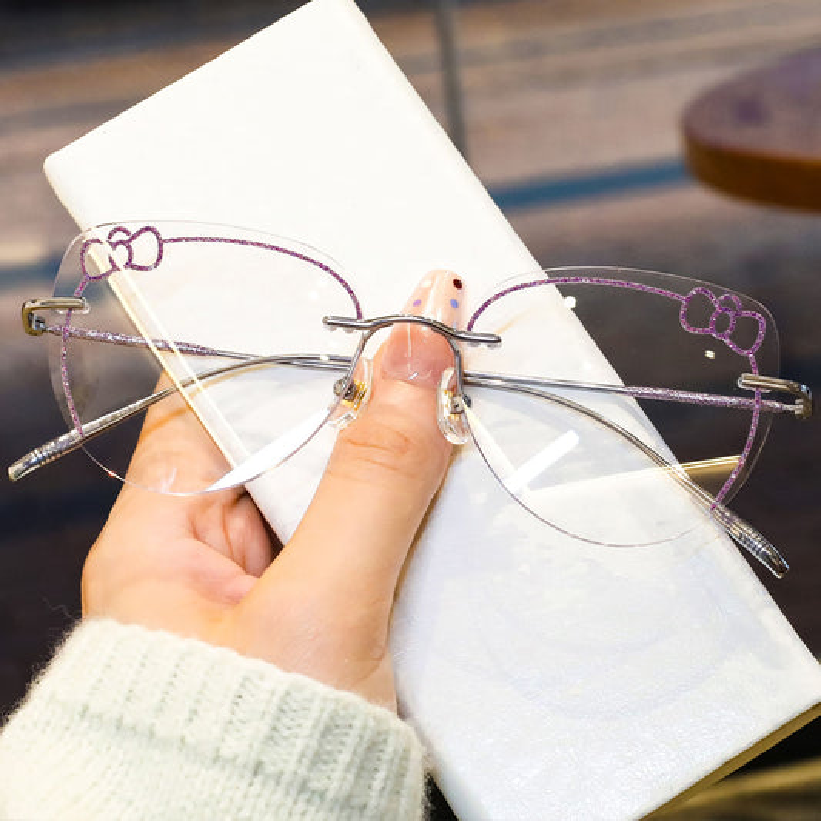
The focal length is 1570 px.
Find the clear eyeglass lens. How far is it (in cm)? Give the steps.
Location: (197, 350)
Opposite edges: (53, 350), (355, 347)
Span in pixels = √((355 - 53)² + (350 - 347)²) = 302 px
Physical span ≈ 5.5 cm
Depth = focal length · physical span / span in pixels = 1570 · 5.5 / 302 = 28.6 cm
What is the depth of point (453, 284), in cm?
27.9
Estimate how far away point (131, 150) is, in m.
0.289
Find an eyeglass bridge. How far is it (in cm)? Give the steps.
Location: (412, 321)
Opposite edges: (324, 318), (501, 338)
Span in pixels = √((501 - 324)² + (338 - 318)²) = 178 px
Physical span ≈ 3.1 cm
Depth = focal length · physical span / span in pixels = 1570 · 3.1 / 178 = 27.3 cm
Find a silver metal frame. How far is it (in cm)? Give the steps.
Location: (458, 402)
Opposite edges: (26, 328), (809, 415)
Span in pixels = √((809 - 26)² + (415 - 328)²) = 788 px
Physical span ≈ 14.0 cm
Depth = focal length · physical span / span in pixels = 1570 · 14.0 / 788 = 27.9 cm
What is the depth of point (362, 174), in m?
0.286
